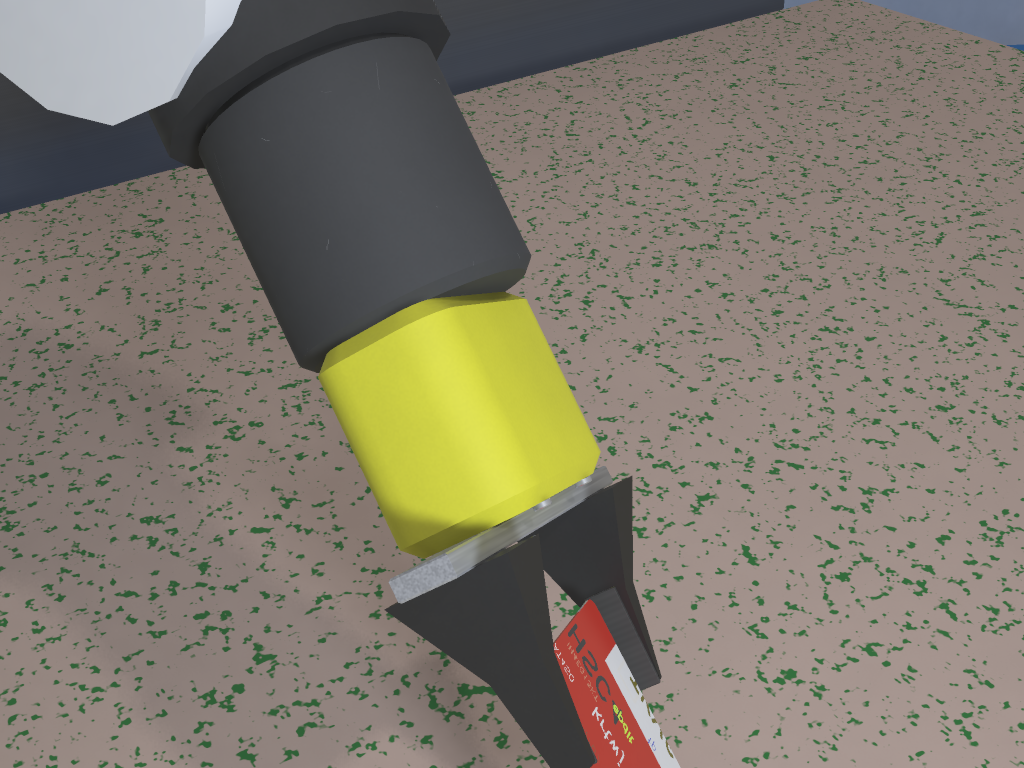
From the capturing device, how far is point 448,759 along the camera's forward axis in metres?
0.478

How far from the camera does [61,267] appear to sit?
0.796 meters

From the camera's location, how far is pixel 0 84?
0.902 meters

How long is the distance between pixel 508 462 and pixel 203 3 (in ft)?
0.417

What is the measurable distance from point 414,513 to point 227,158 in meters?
0.101

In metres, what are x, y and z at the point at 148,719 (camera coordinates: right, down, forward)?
(-0.134, 0.123, 0.495)

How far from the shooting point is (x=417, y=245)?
323mm

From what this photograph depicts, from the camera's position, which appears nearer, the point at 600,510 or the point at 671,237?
the point at 600,510

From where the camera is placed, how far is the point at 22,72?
1.161ft

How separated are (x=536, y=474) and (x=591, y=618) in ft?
0.202

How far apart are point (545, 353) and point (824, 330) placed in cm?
39.7

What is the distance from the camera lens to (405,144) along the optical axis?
32.8 cm

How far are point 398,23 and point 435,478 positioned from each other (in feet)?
0.379

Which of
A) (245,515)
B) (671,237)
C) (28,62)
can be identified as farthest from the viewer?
(671,237)

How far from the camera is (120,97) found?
33.9 centimetres

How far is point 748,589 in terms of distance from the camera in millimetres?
553

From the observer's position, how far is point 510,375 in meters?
0.336

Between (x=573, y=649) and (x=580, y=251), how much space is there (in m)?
0.488

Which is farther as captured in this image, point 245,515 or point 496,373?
point 245,515

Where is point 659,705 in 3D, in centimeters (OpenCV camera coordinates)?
(5.5, 11.9, 49.9)

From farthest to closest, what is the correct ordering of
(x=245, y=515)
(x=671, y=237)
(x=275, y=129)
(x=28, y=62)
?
(x=671, y=237), (x=245, y=515), (x=28, y=62), (x=275, y=129)

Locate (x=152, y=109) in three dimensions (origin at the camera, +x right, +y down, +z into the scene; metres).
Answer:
(-0.093, -0.071, 0.349)
